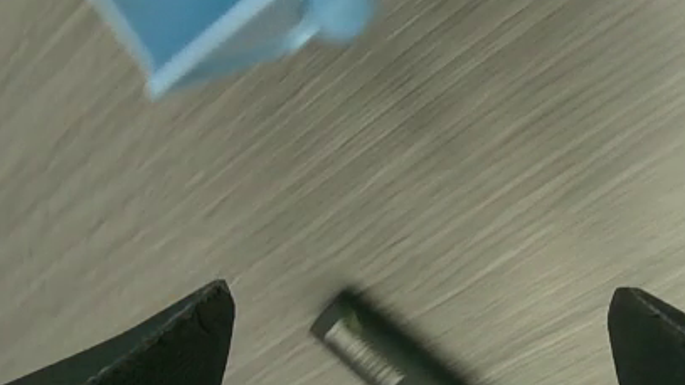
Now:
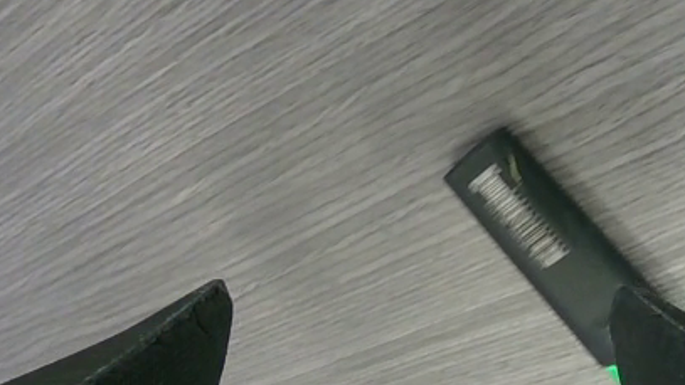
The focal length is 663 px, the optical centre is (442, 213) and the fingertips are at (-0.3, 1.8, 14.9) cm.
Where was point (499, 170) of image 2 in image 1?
[344, 323]
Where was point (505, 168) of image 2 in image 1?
[349, 321]
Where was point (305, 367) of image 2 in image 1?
out of view
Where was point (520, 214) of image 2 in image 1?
[365, 352]
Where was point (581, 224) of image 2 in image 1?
[409, 355]
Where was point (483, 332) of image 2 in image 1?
out of view
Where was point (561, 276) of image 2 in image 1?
out of view
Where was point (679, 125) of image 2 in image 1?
[467, 275]
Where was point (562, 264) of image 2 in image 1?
[403, 384]
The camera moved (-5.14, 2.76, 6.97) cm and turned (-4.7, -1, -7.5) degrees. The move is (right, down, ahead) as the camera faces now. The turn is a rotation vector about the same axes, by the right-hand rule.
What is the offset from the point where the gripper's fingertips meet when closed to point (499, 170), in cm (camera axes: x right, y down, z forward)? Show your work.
In image 1: (344, 323)
Lens distortion: small
With the camera's turn undone = (344, 323) rotated by (4.7, 1, 7.5) degrees = (347, 255)
Shift in x = 347 - 499 = -152 px
Pixels from centre = 347 - 442 = -95 px
Depth = (focal length * move right - pixels from centre * move ahead) / shift = (663 * (-5.14) - (-95) * 6.97) / (-152) = (-3407.82 - (-662.15)) / (-152) = -2745.67 / (-152) = 18.1 cm
Right of the camera = (x - centre x) * depth / focal length = (499 - 442) * 18.1 / 663 = 1.6 cm
Down from the camera = (y - centre y) * depth / focal length = (170 - 213) * 18.1 / 663 = -1.2 cm
Offset = (right, down, depth) - fingertips = (1.6, -1.2, 18.1) - (-0.3, 1.8, 14.9) = (1.9, -3.0, 3.2) cm
Would the fingertips close on that exact spot? no
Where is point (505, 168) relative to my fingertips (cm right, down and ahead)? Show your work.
In image 1: (349, 321)
Lens distortion: small
With the camera's turn undone = (349, 321) rotated by (4.7, 1, 7.5) degrees = (352, 254)
Shift in x = 352 - 505 = -153 px
Pixels from centre = 352 - 442 = -90 px
Depth = (focal length * move right - pixels from centre * move ahead) / shift = (663 * (-5.14) - (-90) * 6.97) / (-153) = (-3407.82 - (-627.3)) / (-153) = -2780.52 / (-153) = 18.2 cm
Right of the camera = (x - centre x) * depth / focal length = (505 - 442) * 18.2 / 663 = 1.7 cm
Down from the camera = (y - centre y) * depth / focal length = (168 - 213) * 18.2 / 663 = -1.2 cm
Offset = (right, down, depth) - fingertips = (1.7, -1.2, 18.2) - (-0.3, 1.8, 14.9) = (2.0, -3.0, 3.3) cm
Would the fingertips close on that exact spot? no
